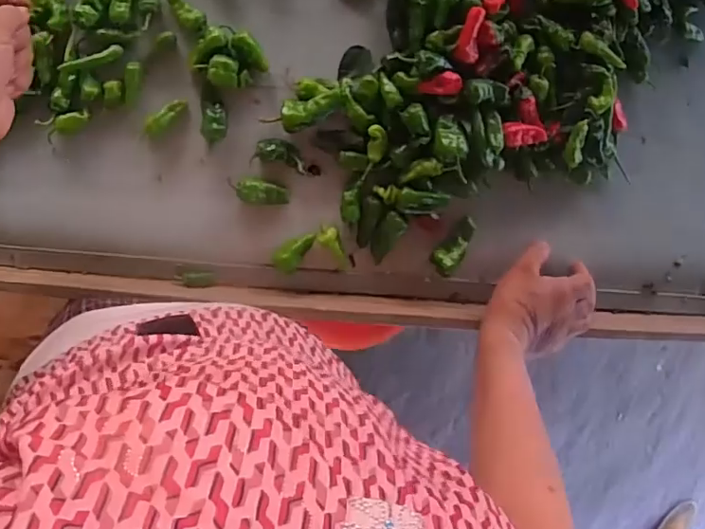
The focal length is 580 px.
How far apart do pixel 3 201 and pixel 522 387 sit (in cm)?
53.5

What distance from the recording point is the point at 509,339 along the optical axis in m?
0.525

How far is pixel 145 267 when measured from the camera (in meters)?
0.546

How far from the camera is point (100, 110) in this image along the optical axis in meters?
0.495

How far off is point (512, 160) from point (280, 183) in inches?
9.21

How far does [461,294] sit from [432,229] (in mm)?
79

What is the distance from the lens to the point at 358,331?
44.49 inches

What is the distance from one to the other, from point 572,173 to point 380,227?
0.706 ft

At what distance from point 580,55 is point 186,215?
437 mm

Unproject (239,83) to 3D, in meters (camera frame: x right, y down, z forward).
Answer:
(-0.097, -0.164, 0.505)

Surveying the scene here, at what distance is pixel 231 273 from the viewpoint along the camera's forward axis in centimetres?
56.5

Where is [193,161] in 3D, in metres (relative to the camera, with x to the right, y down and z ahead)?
(-0.147, -0.097, 0.525)

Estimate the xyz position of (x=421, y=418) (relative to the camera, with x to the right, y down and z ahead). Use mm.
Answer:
(224, 447, 1695)

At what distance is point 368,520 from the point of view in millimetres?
234

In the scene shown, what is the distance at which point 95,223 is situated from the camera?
0.529 m

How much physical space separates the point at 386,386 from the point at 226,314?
44.09 inches

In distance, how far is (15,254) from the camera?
527 millimetres

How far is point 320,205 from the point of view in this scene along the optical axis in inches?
21.79
